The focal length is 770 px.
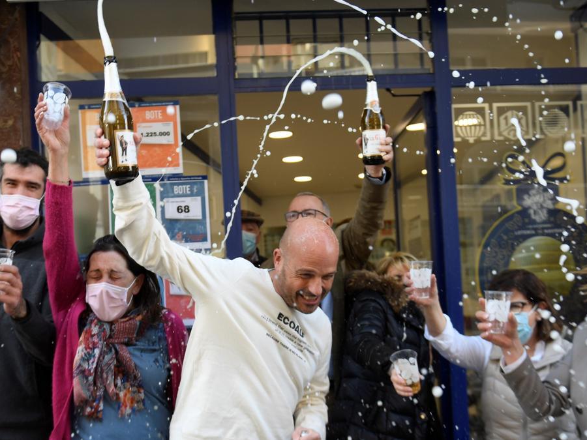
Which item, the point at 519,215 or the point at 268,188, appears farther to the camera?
the point at 268,188

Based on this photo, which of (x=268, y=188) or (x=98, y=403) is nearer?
(x=98, y=403)

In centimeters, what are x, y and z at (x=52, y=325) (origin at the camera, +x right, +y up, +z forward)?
(-124, -54, 405)

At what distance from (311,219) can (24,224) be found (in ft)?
5.79

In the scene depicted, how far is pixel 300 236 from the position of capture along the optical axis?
336cm

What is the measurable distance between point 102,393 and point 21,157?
4.69 feet

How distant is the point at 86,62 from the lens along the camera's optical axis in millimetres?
6018

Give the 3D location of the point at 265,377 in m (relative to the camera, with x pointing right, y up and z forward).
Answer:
(-0.12, -0.68, 3.34)

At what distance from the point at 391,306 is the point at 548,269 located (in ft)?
5.72

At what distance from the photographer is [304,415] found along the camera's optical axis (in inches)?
143

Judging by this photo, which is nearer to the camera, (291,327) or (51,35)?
(291,327)

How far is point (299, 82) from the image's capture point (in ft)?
19.7

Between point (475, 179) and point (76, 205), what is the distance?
3.06 meters

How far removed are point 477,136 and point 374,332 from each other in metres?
2.09

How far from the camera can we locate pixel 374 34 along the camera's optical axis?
6.11 meters

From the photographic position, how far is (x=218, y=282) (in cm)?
342

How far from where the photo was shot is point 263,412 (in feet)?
10.9

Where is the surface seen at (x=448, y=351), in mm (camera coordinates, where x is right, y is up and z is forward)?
(937, -794, 4650)

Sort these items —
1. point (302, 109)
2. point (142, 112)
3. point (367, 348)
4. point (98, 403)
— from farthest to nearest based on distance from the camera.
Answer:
point (302, 109)
point (142, 112)
point (367, 348)
point (98, 403)

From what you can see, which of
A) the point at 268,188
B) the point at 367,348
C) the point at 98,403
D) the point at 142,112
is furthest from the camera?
the point at 268,188

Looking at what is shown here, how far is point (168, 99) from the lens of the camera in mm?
5927

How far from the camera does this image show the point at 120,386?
3.83 metres

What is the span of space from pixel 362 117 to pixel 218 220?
1.67 m
